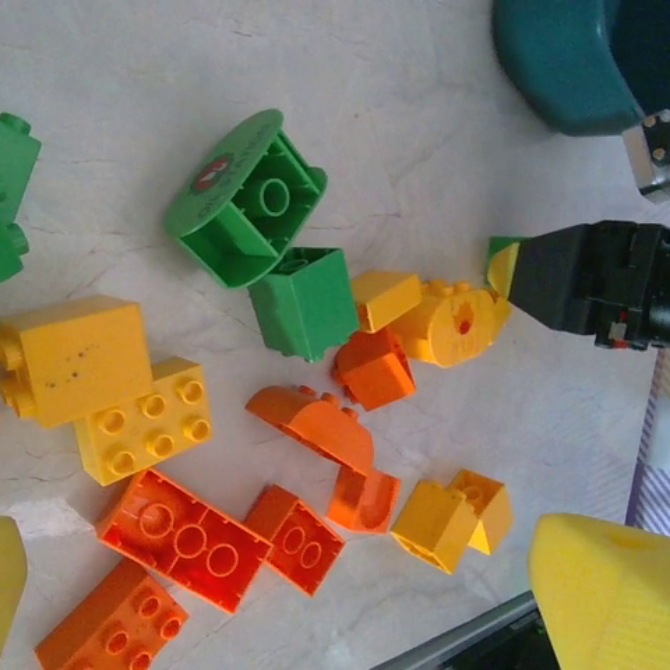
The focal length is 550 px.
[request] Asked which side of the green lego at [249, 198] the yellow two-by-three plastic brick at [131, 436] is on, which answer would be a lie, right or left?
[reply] right
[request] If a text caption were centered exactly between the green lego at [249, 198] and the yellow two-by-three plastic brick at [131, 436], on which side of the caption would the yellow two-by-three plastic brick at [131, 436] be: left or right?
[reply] left
